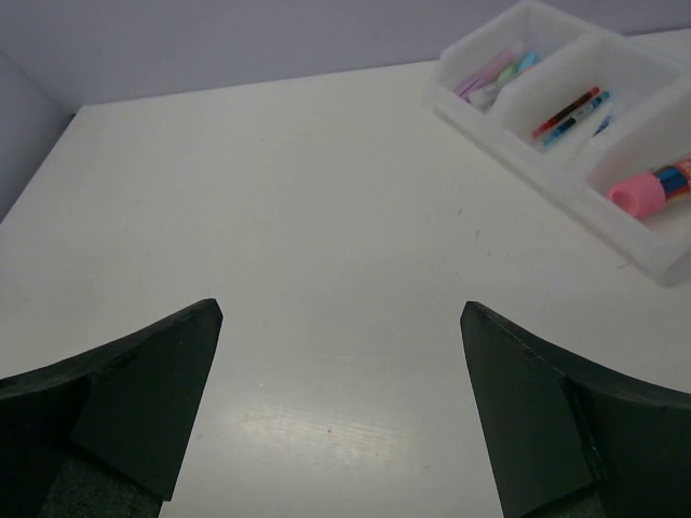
Prompt: Checking: how far is pixel (171, 263) from my camera right now? Tell me briefly.
Response: The depth is 58.8 centimeters.

Prompt: Work out how far pixel (517, 46) is from the camera's viewpoint. Tell me briefly.
Response: It's roughly 58.2 centimeters from the lens.

Prompt: Let me know the depth of pixel (594, 169). Tell me briefly.
Response: Roughly 41.9 centimeters.

Prompt: what depth is pixel (675, 332) at
Tell me briefly.
Response: That's 37.7 centimeters.

Prompt: Tell me if pixel (215, 406) is beyond 20 centimeters from the camera.
Response: Yes.

